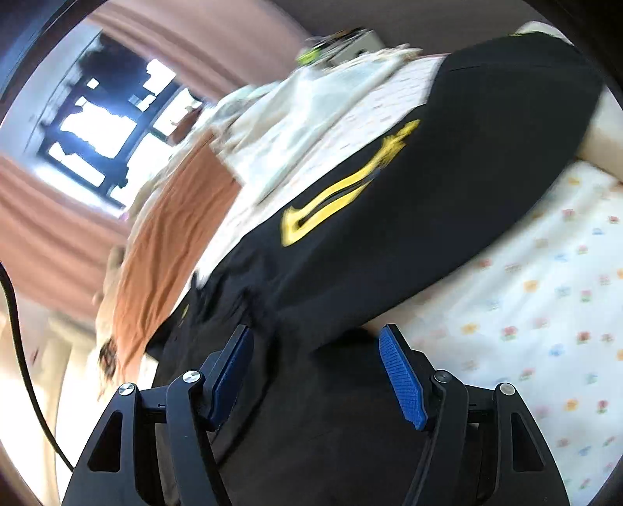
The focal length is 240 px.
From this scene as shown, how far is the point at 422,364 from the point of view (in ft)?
0.26

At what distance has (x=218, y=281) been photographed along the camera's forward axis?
0.35 metres

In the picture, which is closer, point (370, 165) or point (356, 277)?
point (356, 277)

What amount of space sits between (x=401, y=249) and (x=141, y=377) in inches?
28.67

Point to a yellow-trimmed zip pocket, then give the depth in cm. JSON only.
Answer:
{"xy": [343, 191], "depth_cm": 23.6}

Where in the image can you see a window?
(105, 129)

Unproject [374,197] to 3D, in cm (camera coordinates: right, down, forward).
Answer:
(4.2, -5.0, 16.1)

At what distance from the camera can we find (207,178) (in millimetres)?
582

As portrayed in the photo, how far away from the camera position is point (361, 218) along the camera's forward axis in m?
0.17

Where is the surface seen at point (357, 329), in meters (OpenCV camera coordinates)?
(0.029, 0.042, 0.159)

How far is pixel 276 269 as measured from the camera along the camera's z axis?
0.26m

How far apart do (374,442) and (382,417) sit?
0.053 feet

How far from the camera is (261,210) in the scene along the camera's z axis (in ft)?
1.21

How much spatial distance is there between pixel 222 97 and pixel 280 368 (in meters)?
1.39

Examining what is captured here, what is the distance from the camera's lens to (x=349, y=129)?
0.959 feet

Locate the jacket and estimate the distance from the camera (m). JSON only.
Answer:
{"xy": [448, 202], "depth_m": 0.128}

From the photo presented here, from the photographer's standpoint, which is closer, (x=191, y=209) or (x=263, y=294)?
(x=263, y=294)

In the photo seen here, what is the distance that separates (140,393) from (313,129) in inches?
15.18

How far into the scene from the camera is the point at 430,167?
0.14m

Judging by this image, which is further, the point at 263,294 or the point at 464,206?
the point at 263,294
